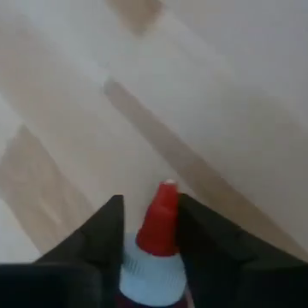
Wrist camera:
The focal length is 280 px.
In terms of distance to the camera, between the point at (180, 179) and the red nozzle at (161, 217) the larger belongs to the point at (180, 179).
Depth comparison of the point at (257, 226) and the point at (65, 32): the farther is the point at (65, 32).
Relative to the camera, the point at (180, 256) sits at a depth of 0.095 m.
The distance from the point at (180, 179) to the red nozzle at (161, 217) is 0.025 m.
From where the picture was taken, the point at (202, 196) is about 0.113 m away.
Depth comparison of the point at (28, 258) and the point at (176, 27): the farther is the point at (28, 258).
